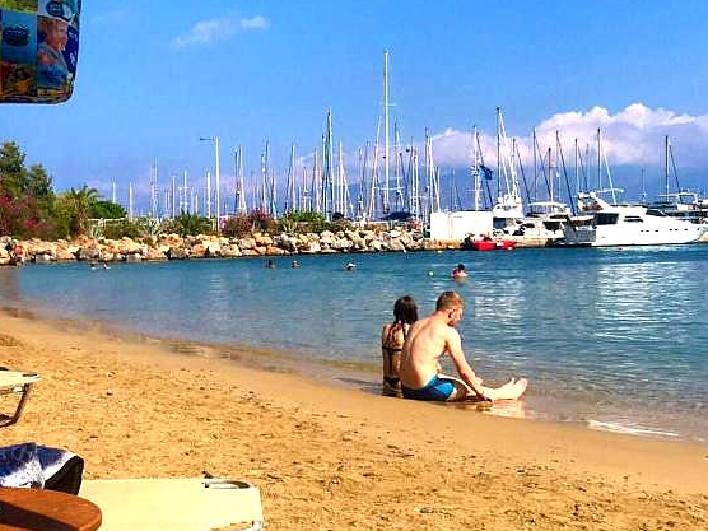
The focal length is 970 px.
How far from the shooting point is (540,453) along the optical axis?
674 centimetres

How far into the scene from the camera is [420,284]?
36285mm

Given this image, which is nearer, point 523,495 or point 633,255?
point 523,495

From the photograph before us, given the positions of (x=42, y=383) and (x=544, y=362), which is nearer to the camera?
(x=42, y=383)

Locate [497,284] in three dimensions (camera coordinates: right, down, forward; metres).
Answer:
(5.14, 0.68, 35.28)

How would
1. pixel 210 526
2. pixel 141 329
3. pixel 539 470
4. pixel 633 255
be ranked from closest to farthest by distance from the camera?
pixel 210 526 < pixel 539 470 < pixel 141 329 < pixel 633 255

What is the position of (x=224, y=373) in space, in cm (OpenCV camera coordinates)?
(-148, 124, 1108)

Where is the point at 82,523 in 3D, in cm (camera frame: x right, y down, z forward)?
(-65, 62, 230)

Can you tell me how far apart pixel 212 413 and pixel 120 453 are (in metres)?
1.84

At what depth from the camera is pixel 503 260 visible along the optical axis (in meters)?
60.7

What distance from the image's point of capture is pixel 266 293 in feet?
98.8

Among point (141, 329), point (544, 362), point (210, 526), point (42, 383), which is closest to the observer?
point (210, 526)

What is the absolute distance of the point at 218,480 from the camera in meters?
3.52

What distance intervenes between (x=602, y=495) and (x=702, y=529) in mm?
684

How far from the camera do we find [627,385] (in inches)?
439

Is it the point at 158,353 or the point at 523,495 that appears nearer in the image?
the point at 523,495

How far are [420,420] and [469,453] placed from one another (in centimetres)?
140

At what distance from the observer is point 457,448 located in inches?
264

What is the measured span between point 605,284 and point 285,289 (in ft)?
37.8

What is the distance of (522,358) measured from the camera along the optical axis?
1373 cm

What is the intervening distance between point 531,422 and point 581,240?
70.0 meters

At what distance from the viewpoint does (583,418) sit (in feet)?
28.5

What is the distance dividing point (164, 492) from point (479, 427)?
4682 mm
